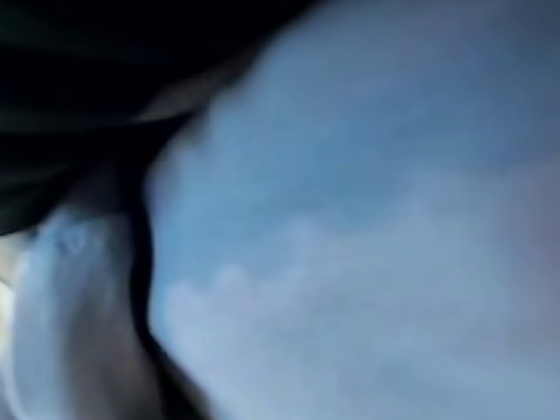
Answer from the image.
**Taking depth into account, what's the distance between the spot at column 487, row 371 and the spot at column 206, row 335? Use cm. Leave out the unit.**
4.2

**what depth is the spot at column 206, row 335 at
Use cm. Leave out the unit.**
6.8

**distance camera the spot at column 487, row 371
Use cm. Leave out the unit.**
5.9

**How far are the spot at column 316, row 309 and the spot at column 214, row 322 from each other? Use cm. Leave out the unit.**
1.8

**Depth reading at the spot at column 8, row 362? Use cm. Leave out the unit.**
6.7

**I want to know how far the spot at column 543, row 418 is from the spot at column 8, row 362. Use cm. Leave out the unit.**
8.2

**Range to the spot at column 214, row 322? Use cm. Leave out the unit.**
6.7

